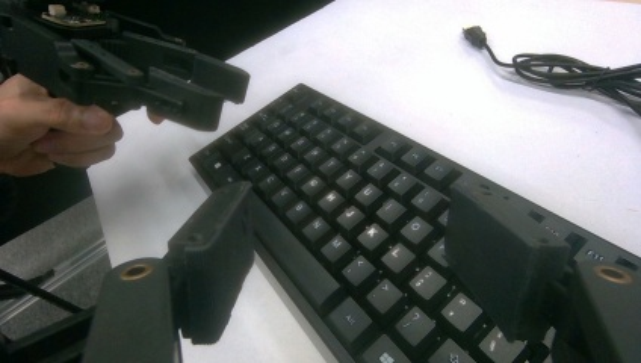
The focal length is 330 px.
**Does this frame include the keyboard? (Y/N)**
Y

